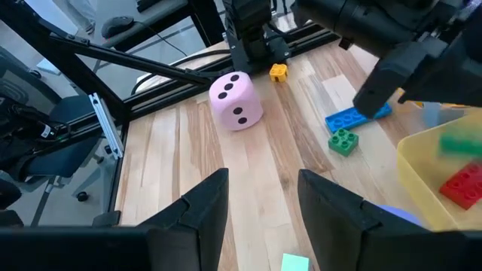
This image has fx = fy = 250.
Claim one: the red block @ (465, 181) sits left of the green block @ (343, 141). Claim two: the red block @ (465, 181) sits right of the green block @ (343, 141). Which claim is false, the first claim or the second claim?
the first claim

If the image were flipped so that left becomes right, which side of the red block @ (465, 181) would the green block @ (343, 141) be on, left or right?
right

